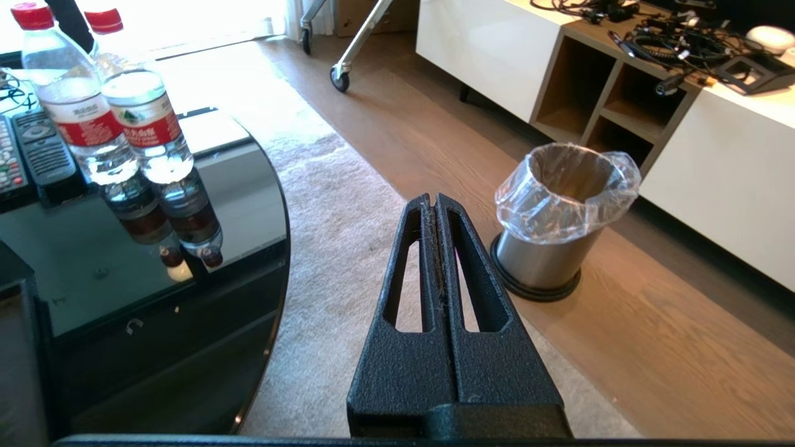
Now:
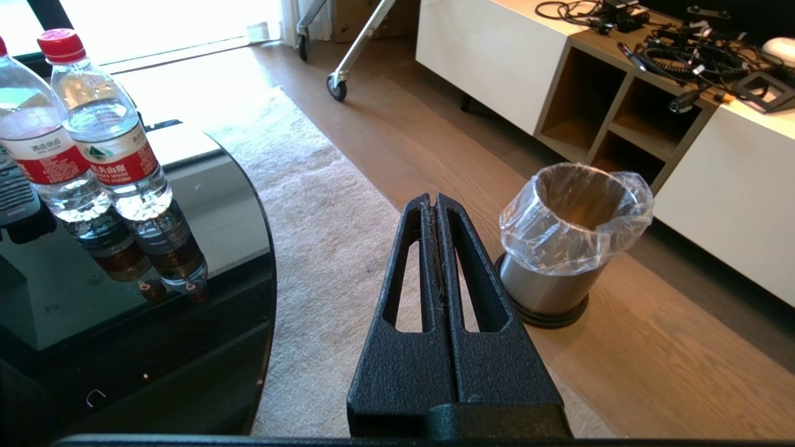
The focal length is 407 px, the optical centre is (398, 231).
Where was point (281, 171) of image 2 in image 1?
[286, 157]
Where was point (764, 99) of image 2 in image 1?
[745, 82]
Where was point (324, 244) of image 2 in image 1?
[328, 224]
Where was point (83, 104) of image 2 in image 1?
[119, 73]
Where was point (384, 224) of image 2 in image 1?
[385, 206]
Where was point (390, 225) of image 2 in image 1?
[392, 206]
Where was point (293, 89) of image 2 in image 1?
[297, 80]
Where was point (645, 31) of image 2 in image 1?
[635, 21]
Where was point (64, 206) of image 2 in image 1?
[98, 168]
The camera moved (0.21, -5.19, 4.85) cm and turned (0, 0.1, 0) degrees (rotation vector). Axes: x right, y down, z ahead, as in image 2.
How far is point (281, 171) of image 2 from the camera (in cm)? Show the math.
Same point in image 1: (286, 157)
Lens distortion: small
Without the rotation = (286, 157) rotated by (0, -0.1, 0) degrees = (285, 157)
Disparity in y = 157 - 171 = -14 px
Pixels from centre = 157 - 231 = -74 px
Depth = (focal length * move down - pixels from centre * move ahead) / disparity = (407 * (-5.19) - (-74) * 4.85) / (-14) = (-2112.33 - (-358.9)) / (-14) = -1753.43 / (-14) = 125.2 cm
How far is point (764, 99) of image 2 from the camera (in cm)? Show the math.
Same point in image 1: (745, 82)
Lens distortion: small
Without the rotation = (745, 82) rotated by (0, -0.1, 0) degrees = (744, 82)
Disparity in x = 744 - 764 = -20 px
Pixels from centre = 744 - 398 = 346 px
Depth = (focal length * move right - pixels from centre * move ahead) / disparity = (407 * 0.21 - 346 * 4.85) / (-20) = (85.47 - 1678.1) / (-20) = -1592.63 / (-20) = 79.6 cm
